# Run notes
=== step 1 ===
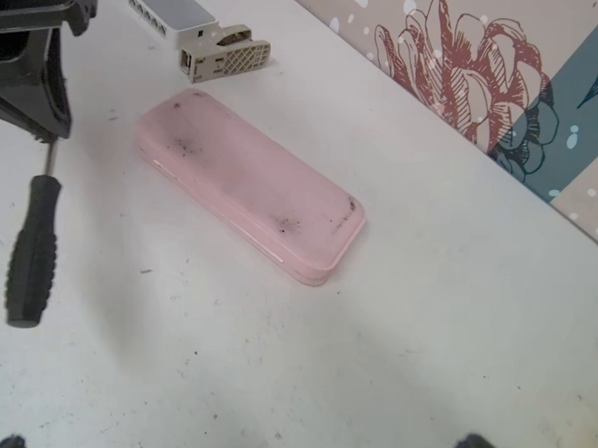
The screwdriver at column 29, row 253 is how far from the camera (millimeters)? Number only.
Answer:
190
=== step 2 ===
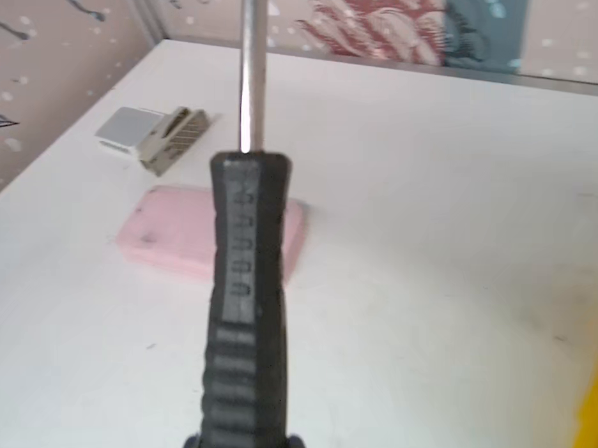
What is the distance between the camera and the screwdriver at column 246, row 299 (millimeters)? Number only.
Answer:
82
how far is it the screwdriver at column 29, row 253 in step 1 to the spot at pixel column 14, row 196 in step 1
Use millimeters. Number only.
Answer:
145
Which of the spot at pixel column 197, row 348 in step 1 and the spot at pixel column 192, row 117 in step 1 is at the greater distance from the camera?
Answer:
spot at pixel column 192, row 117 in step 1
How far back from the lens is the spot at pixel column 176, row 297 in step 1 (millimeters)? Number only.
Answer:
301
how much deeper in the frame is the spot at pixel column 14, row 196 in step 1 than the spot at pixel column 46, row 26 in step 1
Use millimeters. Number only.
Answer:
155
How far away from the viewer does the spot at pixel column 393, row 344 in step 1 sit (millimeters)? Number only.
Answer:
342
